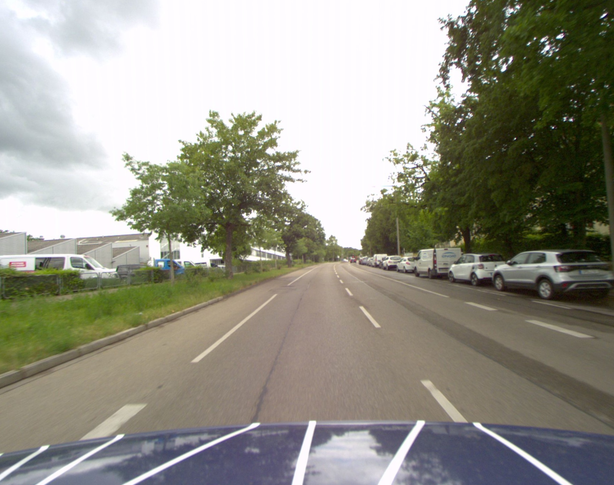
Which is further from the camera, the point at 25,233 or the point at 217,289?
the point at 25,233

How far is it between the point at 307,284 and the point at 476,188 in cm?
1091

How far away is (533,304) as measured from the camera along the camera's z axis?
9.97 m

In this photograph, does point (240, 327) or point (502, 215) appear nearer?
point (240, 327)

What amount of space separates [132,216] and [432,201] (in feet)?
66.8

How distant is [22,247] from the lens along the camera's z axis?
161 ft

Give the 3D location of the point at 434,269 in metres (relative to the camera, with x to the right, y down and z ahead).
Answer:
(7.75, 1.63, 19.12)

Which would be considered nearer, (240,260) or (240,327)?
(240,327)

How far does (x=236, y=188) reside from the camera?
19261 millimetres

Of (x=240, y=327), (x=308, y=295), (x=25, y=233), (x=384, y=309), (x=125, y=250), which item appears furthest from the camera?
(x=125, y=250)

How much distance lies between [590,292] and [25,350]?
1325cm

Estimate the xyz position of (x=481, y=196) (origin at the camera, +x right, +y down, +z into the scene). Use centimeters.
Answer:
(965, -252, 1764)

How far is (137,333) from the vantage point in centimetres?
718

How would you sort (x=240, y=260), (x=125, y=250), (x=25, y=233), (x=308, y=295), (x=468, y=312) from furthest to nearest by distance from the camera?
1. (x=125, y=250)
2. (x=25, y=233)
3. (x=240, y=260)
4. (x=308, y=295)
5. (x=468, y=312)

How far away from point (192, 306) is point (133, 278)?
1106 cm

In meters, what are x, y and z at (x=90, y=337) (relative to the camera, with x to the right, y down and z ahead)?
(-4.40, 1.95, 6.52)

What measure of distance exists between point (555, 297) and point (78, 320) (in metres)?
12.9

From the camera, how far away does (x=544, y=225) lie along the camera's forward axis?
14.1m

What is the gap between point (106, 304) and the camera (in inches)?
319

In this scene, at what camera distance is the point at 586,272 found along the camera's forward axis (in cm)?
905

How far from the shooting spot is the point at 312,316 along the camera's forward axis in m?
9.14

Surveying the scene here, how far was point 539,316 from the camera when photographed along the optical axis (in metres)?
8.23

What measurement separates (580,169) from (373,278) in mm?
13740
